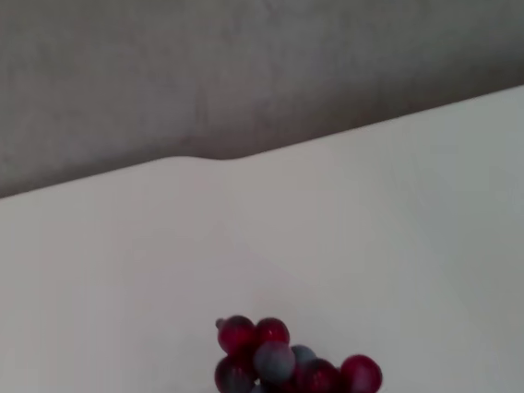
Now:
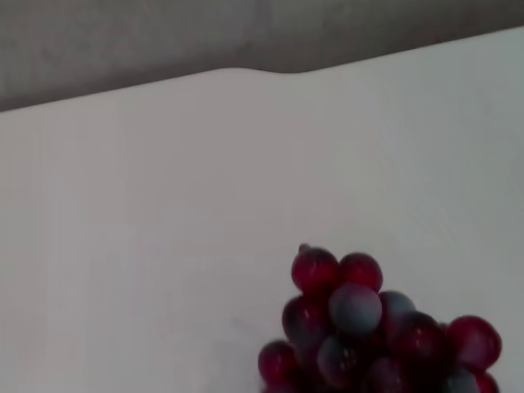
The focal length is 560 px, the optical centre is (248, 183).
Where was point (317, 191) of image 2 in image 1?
[250, 266]
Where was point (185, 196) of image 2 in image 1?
[134, 277]
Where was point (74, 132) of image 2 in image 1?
[33, 222]
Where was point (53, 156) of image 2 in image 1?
[13, 245]
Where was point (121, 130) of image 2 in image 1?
[76, 218]
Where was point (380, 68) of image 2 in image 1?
[305, 152]
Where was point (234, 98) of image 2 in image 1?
[178, 183]
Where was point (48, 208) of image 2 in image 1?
[9, 295]
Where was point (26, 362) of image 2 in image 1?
out of view
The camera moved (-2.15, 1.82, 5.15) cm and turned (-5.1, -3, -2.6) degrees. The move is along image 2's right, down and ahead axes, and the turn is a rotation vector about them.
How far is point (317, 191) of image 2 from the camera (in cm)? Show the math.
Match in image 1: (250, 266)
Lens distortion: small
With the camera's turn undone = (250, 266) rotated by (5.1, 3, 2.6) degrees = (277, 216)
Parallax in x = 277 - 317 = -40 px
Pixels from centre = 277 - 248 = 29 px
Depth = (focal length × move right - pixels from centre × move ahead) / parallax = (560 × (-2.15) - 29 × 5.15) / (-40) = (-1204 - 149.35) / (-40) = -1353.35 / (-40) = 33.8 cm
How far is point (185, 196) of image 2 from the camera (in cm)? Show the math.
Match in image 1: (134, 277)
Lens distortion: small
With the camera's turn undone = (134, 277) rotated by (5.1, 3, 2.6) degrees = (162, 221)
Parallax in y = 221 - 196 = 25 px
Pixels from centre = 221 - 183 = 38 px
Depth = (focal length × move down - pixels from centre × move ahead) / parallax = (560 × 1.82 - 38 × 5.15) / 25 = (1019.2 - 195.7) / 25 = 823.5 / 25 = 32.9 cm
